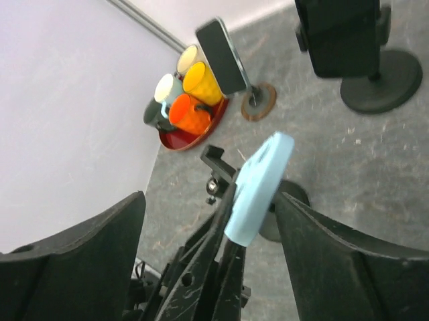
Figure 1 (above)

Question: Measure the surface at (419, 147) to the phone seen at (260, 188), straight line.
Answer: 0.324 metres

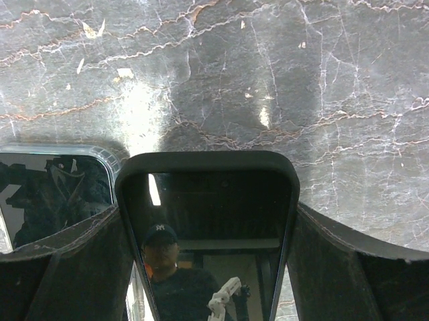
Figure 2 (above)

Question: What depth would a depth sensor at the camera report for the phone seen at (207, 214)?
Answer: 0.118 metres

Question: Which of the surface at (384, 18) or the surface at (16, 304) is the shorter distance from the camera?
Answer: The surface at (16, 304)

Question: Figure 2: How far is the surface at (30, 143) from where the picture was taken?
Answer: 0.149 metres

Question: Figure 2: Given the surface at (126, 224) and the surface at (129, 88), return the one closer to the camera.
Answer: The surface at (126, 224)

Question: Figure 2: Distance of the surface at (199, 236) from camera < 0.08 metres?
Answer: No

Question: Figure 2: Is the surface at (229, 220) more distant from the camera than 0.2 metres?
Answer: No

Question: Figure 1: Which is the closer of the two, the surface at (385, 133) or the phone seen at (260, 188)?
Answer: The phone seen at (260, 188)

